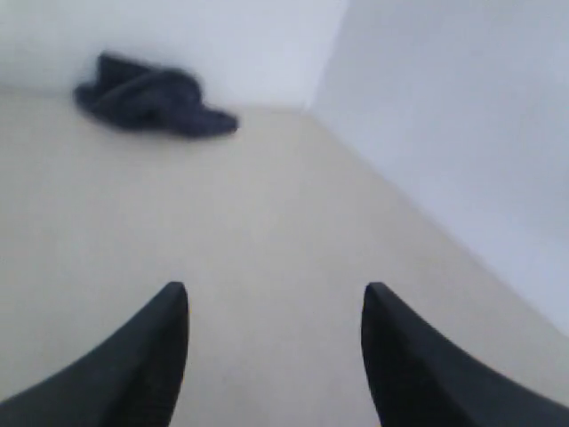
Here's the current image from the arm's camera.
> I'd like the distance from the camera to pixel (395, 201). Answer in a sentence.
It's roughly 23.4in from the lens.
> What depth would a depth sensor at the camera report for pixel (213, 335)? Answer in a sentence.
The depth is 12.8in.
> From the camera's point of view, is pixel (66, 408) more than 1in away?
yes
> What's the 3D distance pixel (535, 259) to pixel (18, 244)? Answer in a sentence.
The distance is about 19.0in.
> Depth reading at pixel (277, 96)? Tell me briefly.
About 30.2in.
